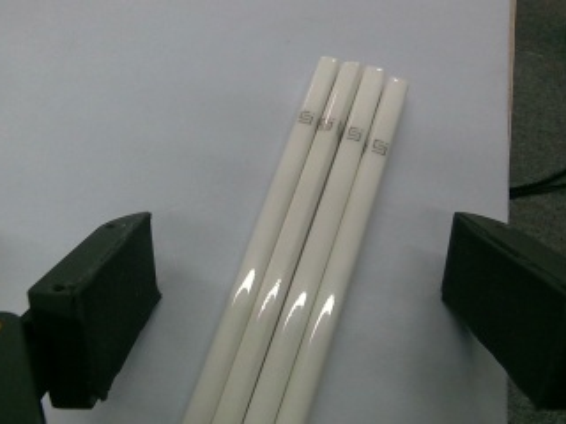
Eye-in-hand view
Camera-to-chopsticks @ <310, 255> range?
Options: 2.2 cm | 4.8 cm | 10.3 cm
10.3 cm
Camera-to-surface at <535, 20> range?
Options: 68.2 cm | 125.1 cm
125.1 cm
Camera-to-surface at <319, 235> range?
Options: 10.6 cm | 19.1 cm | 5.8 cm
10.6 cm
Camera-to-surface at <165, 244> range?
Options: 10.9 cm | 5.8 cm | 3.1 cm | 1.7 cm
10.9 cm
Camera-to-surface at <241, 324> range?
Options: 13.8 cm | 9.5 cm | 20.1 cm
9.5 cm
